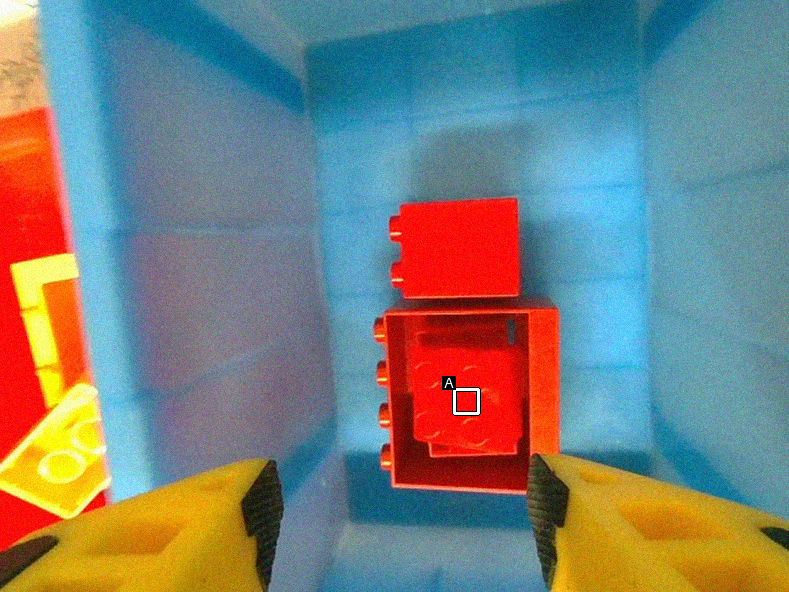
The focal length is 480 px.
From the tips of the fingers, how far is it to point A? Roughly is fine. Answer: Approx. 3 inches
